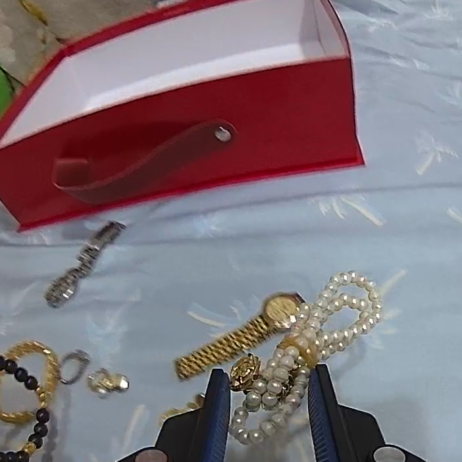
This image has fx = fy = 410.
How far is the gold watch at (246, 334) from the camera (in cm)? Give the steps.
True size ~ 8.0 cm
Edges: (180, 378), (301, 298)
Apparent size = sqrt((301 - 180)**2 + (378 - 298)**2) = 145 px
Distance from the camera = focal length * true size / apparent size = 410 * 8.0 / 145 = 22.6 cm
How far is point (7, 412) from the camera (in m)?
0.217
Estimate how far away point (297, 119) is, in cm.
26.8
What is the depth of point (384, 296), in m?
0.221
